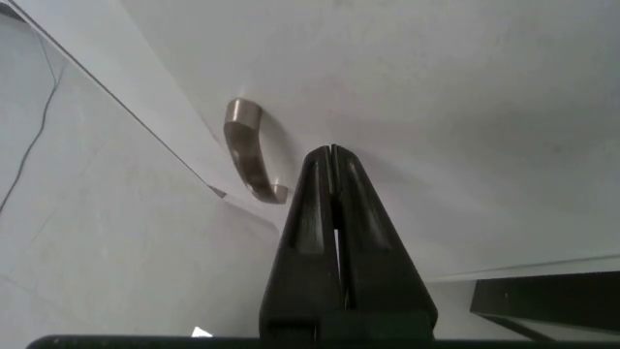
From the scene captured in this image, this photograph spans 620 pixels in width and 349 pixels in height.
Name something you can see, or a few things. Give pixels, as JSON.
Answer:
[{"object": "handle", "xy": [250, 156]}, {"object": "door panel", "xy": [436, 116]}]

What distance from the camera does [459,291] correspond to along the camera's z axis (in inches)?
32.20

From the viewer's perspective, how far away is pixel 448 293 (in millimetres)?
818

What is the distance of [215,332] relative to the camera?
0.79 meters
